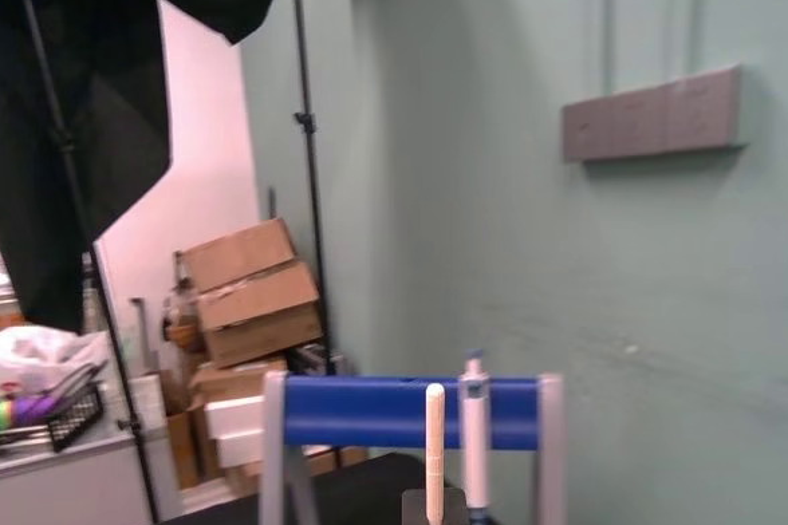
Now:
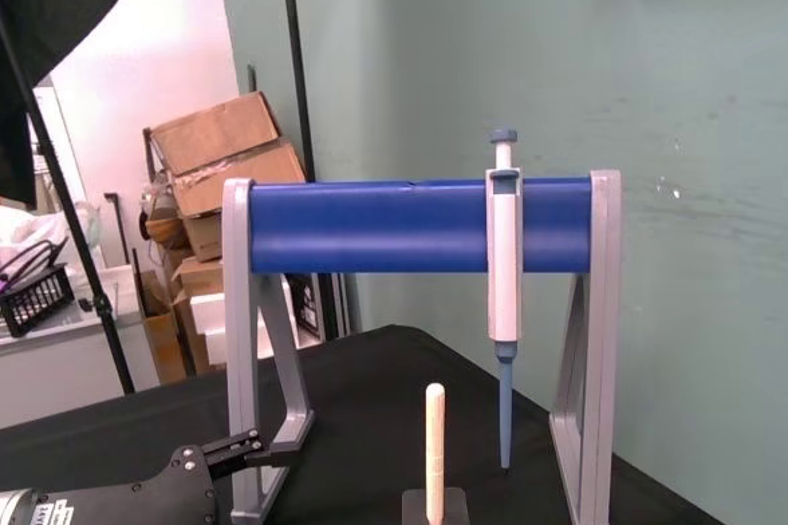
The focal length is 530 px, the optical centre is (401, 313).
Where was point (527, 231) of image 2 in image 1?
[494, 419]
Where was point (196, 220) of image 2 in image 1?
[217, 332]
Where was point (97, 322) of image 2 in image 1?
[126, 438]
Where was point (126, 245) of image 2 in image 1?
[148, 347]
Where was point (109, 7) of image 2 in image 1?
[162, 173]
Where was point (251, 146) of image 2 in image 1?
[269, 266]
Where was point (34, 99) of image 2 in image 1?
[92, 248]
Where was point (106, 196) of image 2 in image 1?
[132, 300]
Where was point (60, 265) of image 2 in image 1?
[97, 382]
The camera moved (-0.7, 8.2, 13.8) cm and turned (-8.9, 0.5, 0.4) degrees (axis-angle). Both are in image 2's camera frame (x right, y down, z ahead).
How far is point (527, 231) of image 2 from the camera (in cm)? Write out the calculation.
In image 1: (494, 419)
Lens distortion: small
Without the rotation = (494, 419) rotated by (8.9, -0.5, -0.4) degrees = (488, 335)
Parallax in y = 335 - 231 = 104 px
Pixels from centre = 335 - 313 = 22 px
Depth = (focal length · move down - pixels from centre · move ahead) / parallax = (530 · 8.2 - 22 · 13.8) / 104 = (4346 - 303.6) / 104 = 4042.4 / 104 = 38.9 cm
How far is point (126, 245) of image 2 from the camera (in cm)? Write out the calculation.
In image 1: (148, 347)
Lens distortion: small
Without the rotation = (148, 347) rotated by (8.9, -0.5, -0.4) degrees = (142, 266)
Parallax in y = 266 - 245 = 21 px
Pixels from centre = 266 - 313 = -47 px
Depth = (focal length · move down - pixels from centre · move ahead) / parallax = (530 · 8.2 - (-47) · 13.8) / 21 = (4346 - (-648.6)) / 21 = 4994.6 / 21 = 237.8 cm
